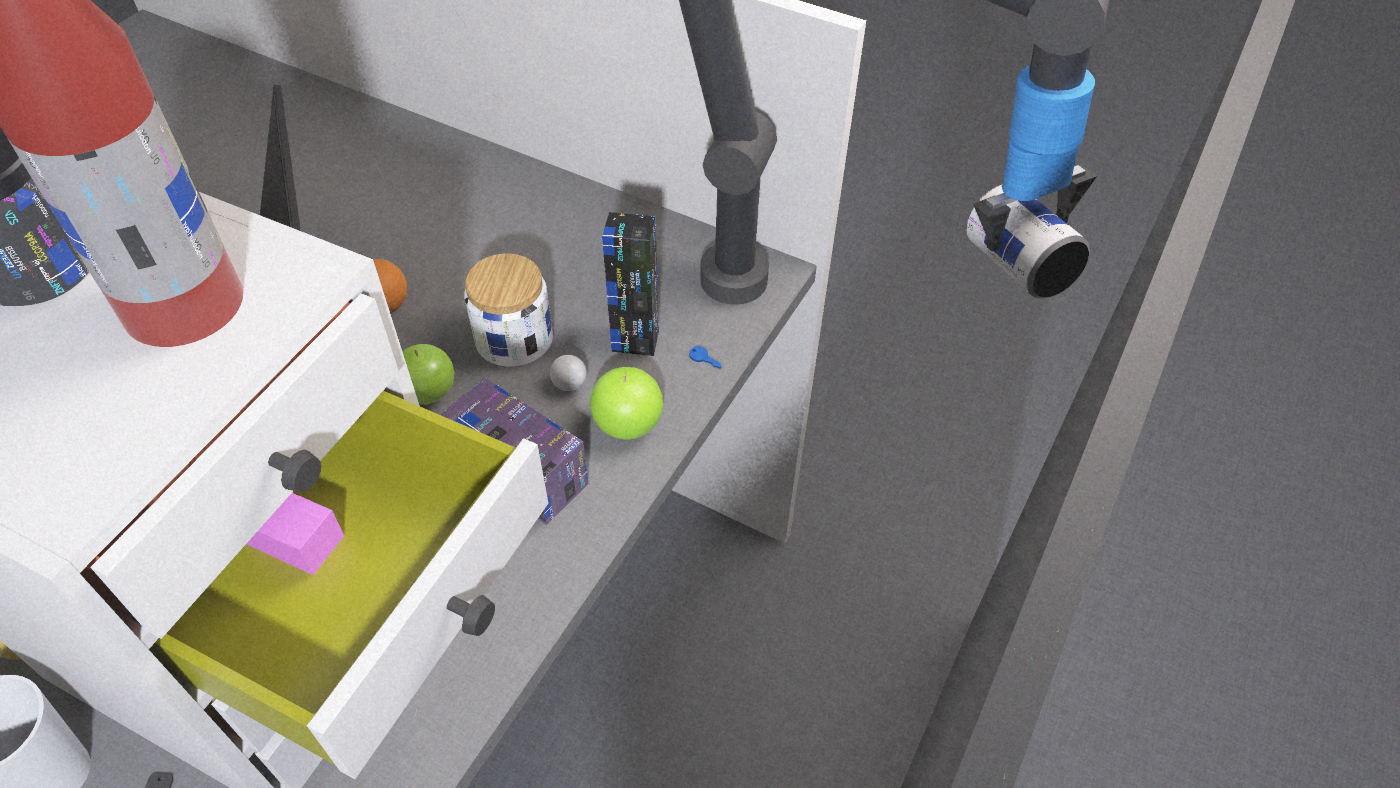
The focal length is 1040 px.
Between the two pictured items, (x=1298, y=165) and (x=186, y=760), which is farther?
(x=1298, y=165)

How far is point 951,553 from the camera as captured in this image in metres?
1.771

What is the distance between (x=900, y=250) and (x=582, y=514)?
138.2 centimetres

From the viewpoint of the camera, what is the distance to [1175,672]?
1640 mm

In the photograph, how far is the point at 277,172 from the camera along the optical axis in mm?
1141

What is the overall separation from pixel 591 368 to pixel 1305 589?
1311mm

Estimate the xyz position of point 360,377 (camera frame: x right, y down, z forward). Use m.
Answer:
(-0.237, -0.012, 0.730)

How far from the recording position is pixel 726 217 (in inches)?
45.38

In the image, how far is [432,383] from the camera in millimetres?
1098

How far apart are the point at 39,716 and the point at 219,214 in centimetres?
41.3

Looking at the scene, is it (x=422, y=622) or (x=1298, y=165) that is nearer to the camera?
(x=422, y=622)

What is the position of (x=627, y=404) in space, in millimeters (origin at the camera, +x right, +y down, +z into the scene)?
(-73, 11, 1057)

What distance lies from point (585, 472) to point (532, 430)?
7.2cm

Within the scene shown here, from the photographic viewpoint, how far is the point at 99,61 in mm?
529

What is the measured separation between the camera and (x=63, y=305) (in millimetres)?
684

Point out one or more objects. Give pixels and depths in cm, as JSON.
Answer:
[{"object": "key", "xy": [703, 356], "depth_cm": 117.9}, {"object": "jar", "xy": [508, 309], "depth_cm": 109.9}]

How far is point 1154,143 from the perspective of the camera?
2485 mm

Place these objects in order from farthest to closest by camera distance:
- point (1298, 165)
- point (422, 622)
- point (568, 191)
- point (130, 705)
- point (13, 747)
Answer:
point (1298, 165), point (568, 191), point (13, 747), point (130, 705), point (422, 622)
